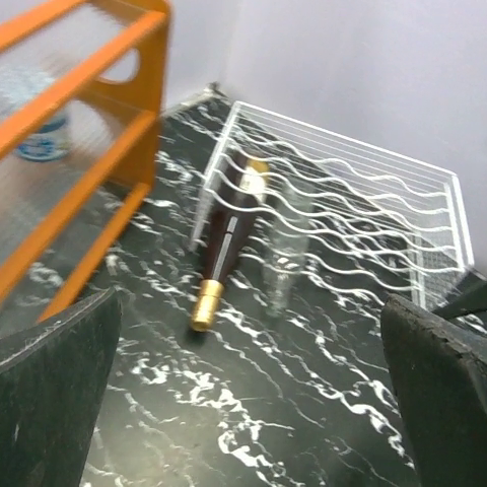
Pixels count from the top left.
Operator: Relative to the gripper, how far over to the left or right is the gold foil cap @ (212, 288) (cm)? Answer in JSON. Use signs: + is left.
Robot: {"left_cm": 5.1}
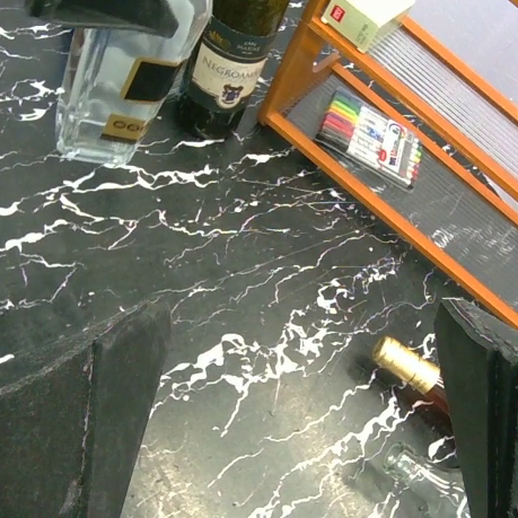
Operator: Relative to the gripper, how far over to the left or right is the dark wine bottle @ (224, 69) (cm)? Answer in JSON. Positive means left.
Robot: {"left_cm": 9.0}
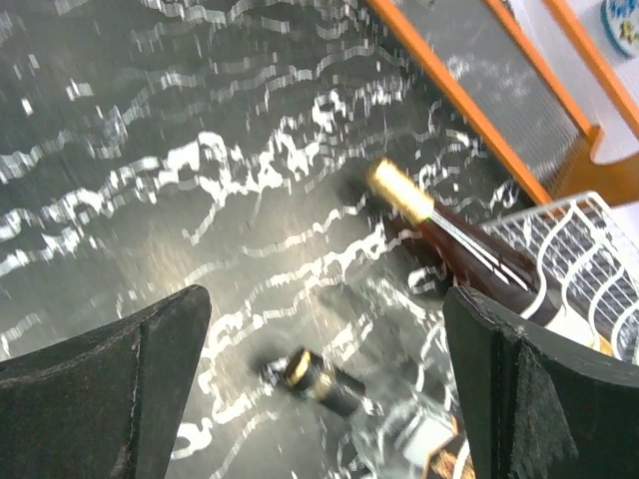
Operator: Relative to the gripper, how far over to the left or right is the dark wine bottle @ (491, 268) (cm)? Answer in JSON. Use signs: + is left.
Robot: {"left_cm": -14.3}
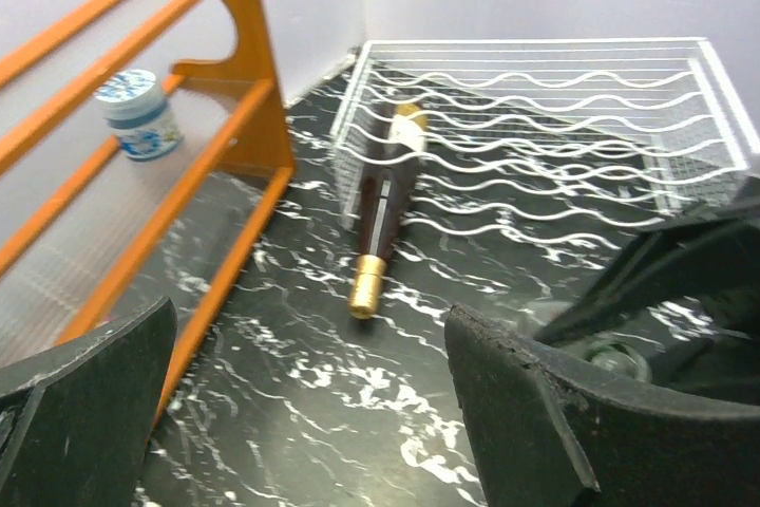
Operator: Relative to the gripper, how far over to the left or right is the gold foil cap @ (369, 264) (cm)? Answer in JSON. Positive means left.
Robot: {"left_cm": -6.1}
